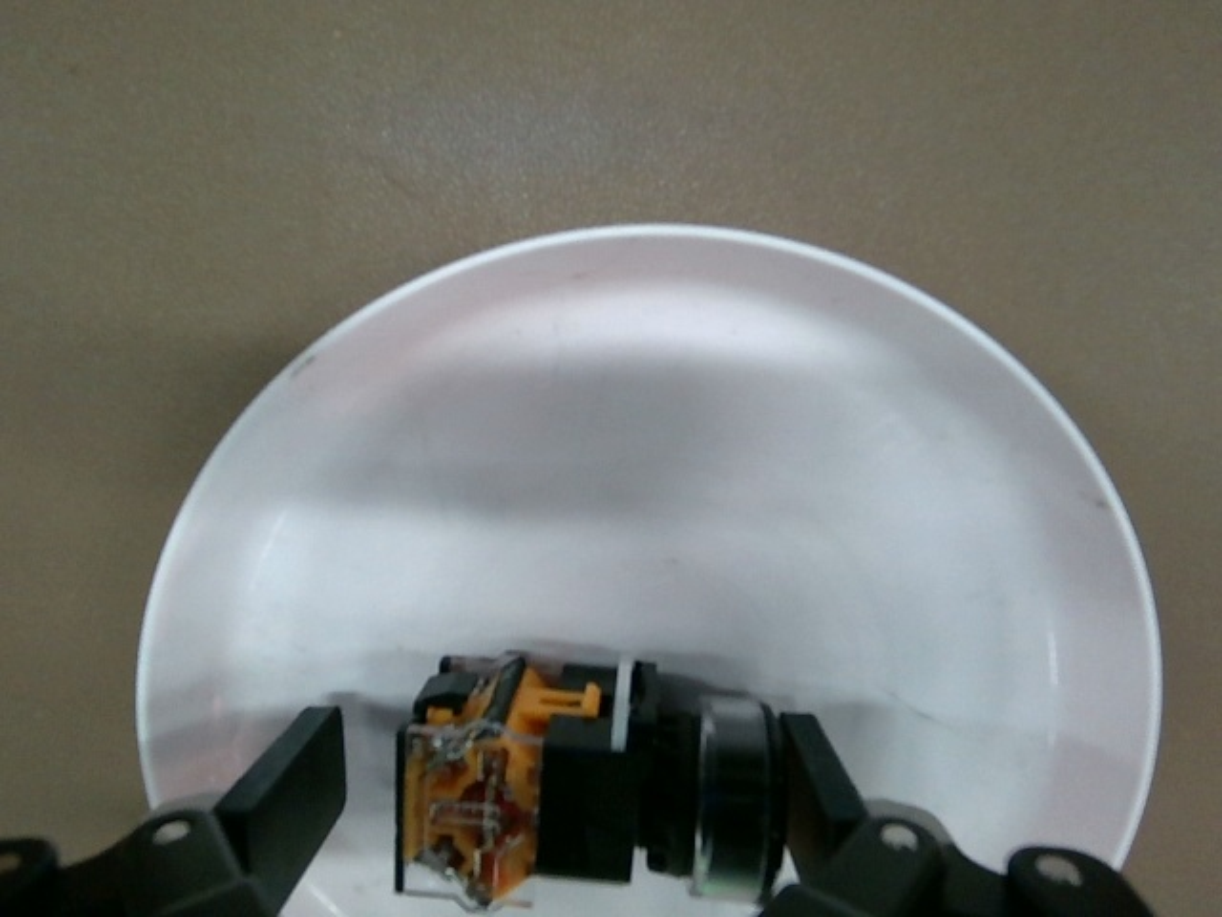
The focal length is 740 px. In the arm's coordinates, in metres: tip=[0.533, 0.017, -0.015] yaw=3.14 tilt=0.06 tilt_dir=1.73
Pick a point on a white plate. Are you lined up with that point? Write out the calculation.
White plate: pixel (650, 383)
Where the gripper would land: (567, 730)
Gap right in the picture ~ 0.018 m
Gap up in the picture ~ 0.078 m
Picture right, in the arm's axes = (cos(yaw), sin(yaw)) = (cos(3.14), sin(3.14)) = (-1.000, 0.002)
Picture up, in the arm's axes = (-sin(yaw), cos(yaw)) = (-0.002, -1.000)
Move = gap right * picture right + gap up * picture up = 0.018 * (-1.000, 0.002) + 0.078 * (-0.002, -1.000) = (-0.018, -0.078) m
Goal = tip + move = (0.533, 0.017) + (-0.018, -0.078) = (0.515, -0.061) m
Distance to move = sqrt((-0.018)**2 + (-0.078)**2) = 0.080 m
Lined up (within 0.02 m)? 0.080 >= 0.02, so no
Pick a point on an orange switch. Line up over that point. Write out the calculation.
Orange switch: pixel (575, 791)
Where the gripper would land: (567, 730)
Gap right in the picture ~ 0.004 m
Gap up in the picture ~ 0.012 m (measured parallel to the ground, though from here the point appears below the landing spot)
Picture right, in the arm's axes = (cos(yaw), sin(yaw)) = (cos(3.14), sin(3.14)) = (-1.000, 0.002)
Picture up, in the arm's axes = (-sin(yaw), cos(yaw)) = (-0.002, -1.000)
Move = gap right * picture right + gap up * picture up = 0.004 * (-1.000, 0.002) + 0.012 * (-0.002, -1.000) = (-0.004, -0.012) m
Goal = tip + move = (0.533, 0.017) + (-0.004, -0.012) = (0.529, 0.005) m
Distance to move = sqrt((-0.004)**2 + (-0.012)**2) = 0.013 m
Lined up before moving (within 0.02 m)? 0.013 < 0.02, so yes
